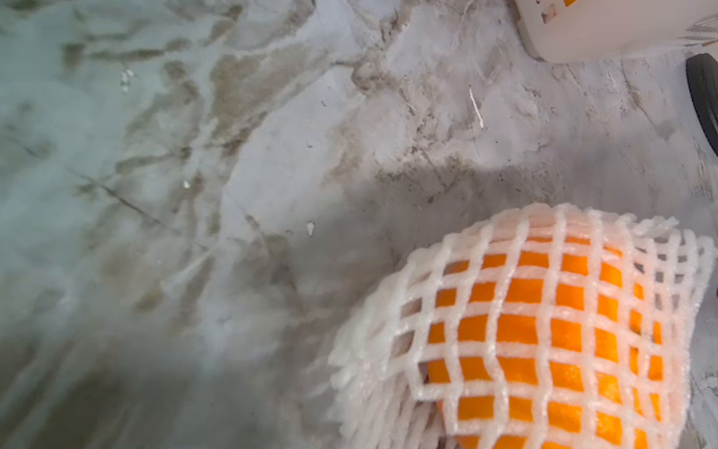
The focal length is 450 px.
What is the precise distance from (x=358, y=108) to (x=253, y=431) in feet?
0.328

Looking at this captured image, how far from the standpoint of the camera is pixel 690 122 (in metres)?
0.408

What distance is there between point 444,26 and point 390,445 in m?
0.163

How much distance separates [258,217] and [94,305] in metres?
0.043

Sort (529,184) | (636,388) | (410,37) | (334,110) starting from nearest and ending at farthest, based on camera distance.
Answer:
(636,388)
(334,110)
(410,37)
(529,184)

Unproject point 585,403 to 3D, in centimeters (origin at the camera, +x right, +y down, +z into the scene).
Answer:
(5.1, 3.8, 9.7)

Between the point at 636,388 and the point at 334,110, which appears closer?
the point at 636,388

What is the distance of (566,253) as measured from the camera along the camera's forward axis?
11.7 centimetres

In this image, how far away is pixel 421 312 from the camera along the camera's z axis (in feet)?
0.367

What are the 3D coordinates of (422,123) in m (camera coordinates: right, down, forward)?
(0.025, -0.036, 0.175)

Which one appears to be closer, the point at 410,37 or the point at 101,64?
the point at 101,64

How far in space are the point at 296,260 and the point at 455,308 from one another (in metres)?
0.046

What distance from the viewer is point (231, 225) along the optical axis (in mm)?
120

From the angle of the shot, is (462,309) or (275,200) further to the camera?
(275,200)

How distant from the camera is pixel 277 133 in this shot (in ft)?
0.443

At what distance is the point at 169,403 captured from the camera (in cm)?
10.1

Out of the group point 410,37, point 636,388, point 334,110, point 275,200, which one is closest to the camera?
point 636,388

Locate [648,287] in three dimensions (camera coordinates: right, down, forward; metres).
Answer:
(0.079, 0.016, 0.117)

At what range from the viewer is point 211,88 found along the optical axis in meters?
0.126

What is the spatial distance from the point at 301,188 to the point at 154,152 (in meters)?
0.040

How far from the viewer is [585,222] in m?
0.126

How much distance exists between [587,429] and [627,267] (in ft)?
0.144

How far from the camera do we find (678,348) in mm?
117
